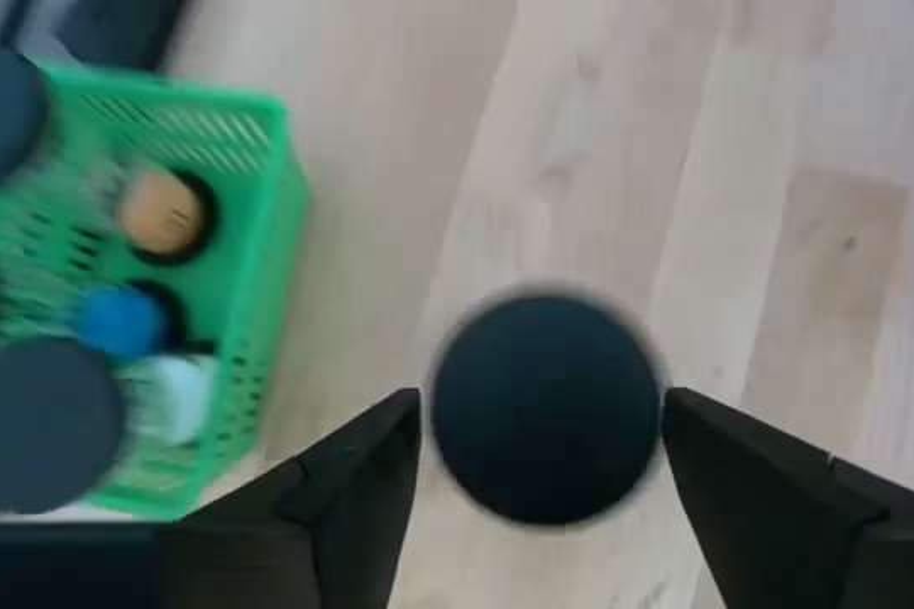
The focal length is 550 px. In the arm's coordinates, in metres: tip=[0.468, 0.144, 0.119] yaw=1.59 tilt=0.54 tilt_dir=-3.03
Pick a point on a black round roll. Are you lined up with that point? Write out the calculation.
Black round roll: pixel (544, 406)
Going straight down, the gripper lands at: (538, 405)
Error right in the image ~ 0.001 m
Error up in the image ~ -0.001 m
Image right, in the arm's axes = (cos(yaw), sin(yaw)) = (cos(1.59), sin(1.59)) = (-0.019, 1.000)
Image up, in the arm's axes = (-sin(yaw), cos(yaw)) = (-1.000, -0.019)
Move = error right * image right + error up * image up = 0.001 * (-0.019, 1.000) + (-0.001) * (-1.000, -0.019) = (0.001, 0.001) m
Target = tip + move = (0.468, 0.144) + (0.001, 0.001) = (0.469, 0.145) m
Length of the move = sqrt(0.001**2 + 0.001**2) = 0.001 m
Lined up (within 0.02 m)? 0.001 < 0.02, so yes
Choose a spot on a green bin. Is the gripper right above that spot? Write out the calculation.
Green bin: pixel (256, 220)
Going straight down, the gripper lands at: (538, 405)
Error right in the image ~ -0.090 m
Error up in the image ~ 0.062 m
Image right, in the arm's axes = (cos(yaw), sin(yaw)) = (cos(1.59), sin(1.59)) = (-0.019, 1.000)
Image up, in the arm's axes = (-sin(yaw), cos(yaw)) = (-1.000, -0.019)
Move = error right * image right + error up * image up = -0.090 * (-0.019, 1.000) + 0.062 * (-1.000, -0.019) = (-0.060, -0.091) m
Target = tip + move = (0.468, 0.144) + (-0.060, -0.091) = (0.408, 0.053) m
Length of the move = sqrt((-0.060)**2 + (-0.091)**2) = 0.109 m
Lined up (within 0.02 m)? 0.109 >= 0.02, so no
